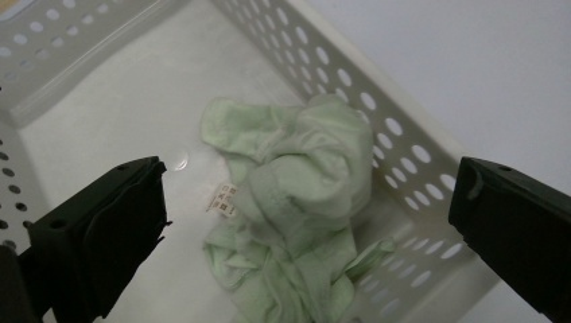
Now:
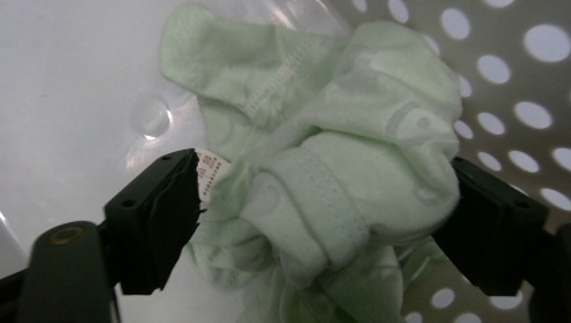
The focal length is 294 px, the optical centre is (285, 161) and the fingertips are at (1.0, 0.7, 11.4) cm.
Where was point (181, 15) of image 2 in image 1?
[214, 104]
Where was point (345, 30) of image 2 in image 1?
[303, 103]
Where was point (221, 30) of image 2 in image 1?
[238, 110]
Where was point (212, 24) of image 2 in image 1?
[233, 107]
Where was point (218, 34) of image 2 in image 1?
[237, 112]
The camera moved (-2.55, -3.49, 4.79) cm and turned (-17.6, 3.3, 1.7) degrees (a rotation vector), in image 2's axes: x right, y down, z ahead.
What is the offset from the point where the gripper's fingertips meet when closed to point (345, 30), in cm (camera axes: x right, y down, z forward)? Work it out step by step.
In image 1: (303, 103)
Lens distortion: small
Without the rotation = (303, 103) rotated by (17.6, -3.3, -1.7) degrees = (284, 0)
Parallax in x = 284 - 345 = -61 px
Pixels from centre = 284 - 285 = -1 px
Depth = (focal length * move right - pixels from centre * move ahead) / parallax = (294 * (-2.55) - (-1) * 4.79) / (-61) = (-749.7 - (-4.79)) / (-61) = -744.91 / (-61) = 12.2 cm
Right of the camera = (x - centre x) * depth / focal length = (345 - 285) * 12.2 / 294 = 2.5 cm
Down from the camera = (y - centre y) * depth / focal length = (30 - 161) * 12.2 / 294 = -5.4 cm
From the fingertips = (right, down, depth) - fingertips = (2.5, -5.4, 12.2) - (1.0, 0.7, 11.4) = (1.5, -6.1, 0.8) cm
Between the fingers? no
